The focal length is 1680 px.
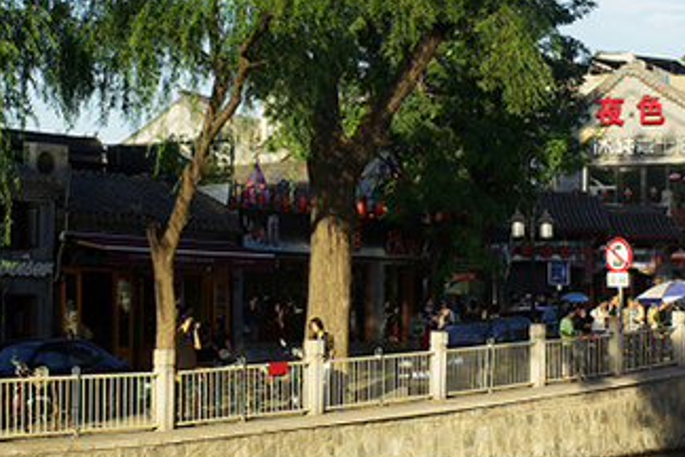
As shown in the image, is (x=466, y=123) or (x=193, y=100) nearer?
(x=193, y=100)

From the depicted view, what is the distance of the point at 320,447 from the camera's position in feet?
87.3

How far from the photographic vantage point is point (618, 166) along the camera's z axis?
66730 millimetres

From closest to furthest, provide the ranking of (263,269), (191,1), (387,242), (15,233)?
(191,1), (15,233), (263,269), (387,242)

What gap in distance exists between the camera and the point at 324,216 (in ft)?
102

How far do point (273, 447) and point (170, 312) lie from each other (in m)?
2.94

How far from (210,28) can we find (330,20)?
188 centimetres

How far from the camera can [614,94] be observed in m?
67.0

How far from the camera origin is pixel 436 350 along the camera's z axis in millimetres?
29051

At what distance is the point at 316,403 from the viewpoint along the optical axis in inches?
1072

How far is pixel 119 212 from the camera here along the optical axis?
1540 inches

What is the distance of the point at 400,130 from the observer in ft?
138

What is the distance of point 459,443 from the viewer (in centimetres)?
2906

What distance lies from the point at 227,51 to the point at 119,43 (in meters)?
1.72

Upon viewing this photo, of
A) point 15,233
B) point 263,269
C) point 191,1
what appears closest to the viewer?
point 191,1

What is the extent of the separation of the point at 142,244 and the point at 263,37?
45.2 feet

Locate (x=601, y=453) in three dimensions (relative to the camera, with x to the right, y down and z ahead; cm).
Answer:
(495, 430, 3241)

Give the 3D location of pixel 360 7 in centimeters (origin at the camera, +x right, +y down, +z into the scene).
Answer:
(28, -351, 2660)

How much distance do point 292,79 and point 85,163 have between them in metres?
17.6

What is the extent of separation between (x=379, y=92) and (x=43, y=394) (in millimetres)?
10328

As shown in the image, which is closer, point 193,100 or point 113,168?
point 193,100

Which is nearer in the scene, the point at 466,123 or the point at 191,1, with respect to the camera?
the point at 191,1

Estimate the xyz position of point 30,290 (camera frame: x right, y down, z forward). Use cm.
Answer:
(-680, 135, 3685)
